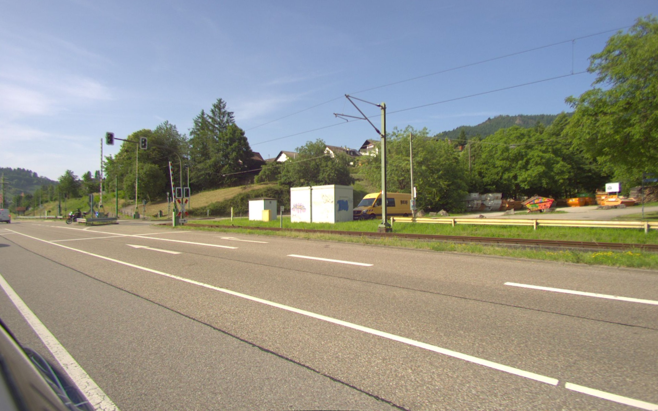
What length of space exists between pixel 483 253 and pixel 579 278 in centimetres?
303

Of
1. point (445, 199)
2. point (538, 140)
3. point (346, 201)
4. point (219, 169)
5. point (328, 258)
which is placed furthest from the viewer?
point (219, 169)

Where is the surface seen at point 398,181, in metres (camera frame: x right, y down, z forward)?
(10.81, -3.16, 49.34)

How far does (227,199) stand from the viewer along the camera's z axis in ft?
216

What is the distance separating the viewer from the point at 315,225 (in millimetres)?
27367

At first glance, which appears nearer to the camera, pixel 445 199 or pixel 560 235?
pixel 560 235

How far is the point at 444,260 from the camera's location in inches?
365

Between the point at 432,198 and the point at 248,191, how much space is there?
124 ft

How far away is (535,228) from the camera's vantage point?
1661cm

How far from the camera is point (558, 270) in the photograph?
7.68 m

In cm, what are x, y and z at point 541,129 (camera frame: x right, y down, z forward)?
(4571, -1536, 7195)

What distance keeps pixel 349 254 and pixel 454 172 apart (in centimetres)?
4769

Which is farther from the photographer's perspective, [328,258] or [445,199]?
[445,199]

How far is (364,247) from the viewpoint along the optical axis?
12.3 metres

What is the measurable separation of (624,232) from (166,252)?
60.0 ft

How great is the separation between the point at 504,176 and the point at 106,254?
2350 inches

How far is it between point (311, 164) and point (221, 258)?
199ft

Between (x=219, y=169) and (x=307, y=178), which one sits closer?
(x=307, y=178)

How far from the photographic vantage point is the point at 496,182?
2266 inches

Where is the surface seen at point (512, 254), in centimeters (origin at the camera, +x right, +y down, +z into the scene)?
(516, 133, 937)

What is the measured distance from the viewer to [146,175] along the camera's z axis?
71.4 m

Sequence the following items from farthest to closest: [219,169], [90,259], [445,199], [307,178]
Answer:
[219,169] > [307,178] > [445,199] > [90,259]

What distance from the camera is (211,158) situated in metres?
76.1
